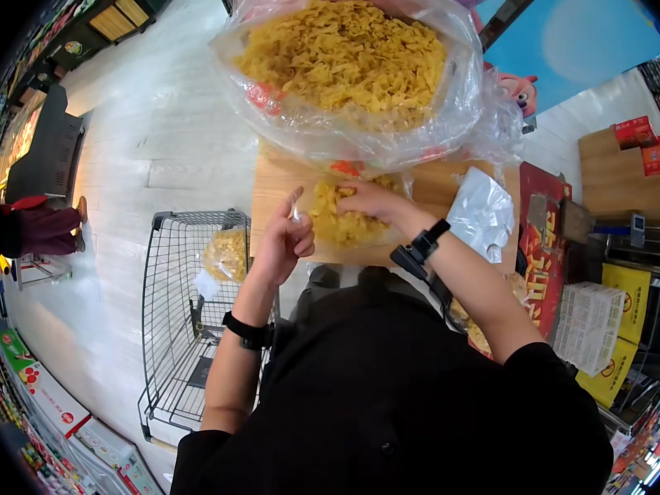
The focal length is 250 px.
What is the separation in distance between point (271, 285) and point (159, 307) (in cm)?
67.8

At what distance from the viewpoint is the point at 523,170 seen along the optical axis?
4.994 feet

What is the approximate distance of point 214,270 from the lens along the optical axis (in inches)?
32.73

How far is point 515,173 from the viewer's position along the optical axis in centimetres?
64.2

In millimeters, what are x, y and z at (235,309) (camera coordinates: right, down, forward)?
(-141, 92, 351)

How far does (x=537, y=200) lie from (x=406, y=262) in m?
1.929

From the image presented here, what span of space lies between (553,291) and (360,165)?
2392 mm

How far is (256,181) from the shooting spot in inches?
25.00

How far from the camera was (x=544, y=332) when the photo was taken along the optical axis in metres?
1.592

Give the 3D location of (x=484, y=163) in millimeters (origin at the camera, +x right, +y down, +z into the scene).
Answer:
(455, -254, 622)

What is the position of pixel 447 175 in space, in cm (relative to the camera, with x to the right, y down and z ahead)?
(32.7, -20.4, 63.5)

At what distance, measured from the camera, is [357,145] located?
0.274m

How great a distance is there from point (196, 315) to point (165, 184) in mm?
955

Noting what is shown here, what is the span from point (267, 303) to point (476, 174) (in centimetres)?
65.4

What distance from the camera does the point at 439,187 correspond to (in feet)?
2.110

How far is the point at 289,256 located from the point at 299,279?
106.9 centimetres

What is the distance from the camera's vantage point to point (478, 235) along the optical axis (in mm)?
631

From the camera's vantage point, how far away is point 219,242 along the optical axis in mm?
827
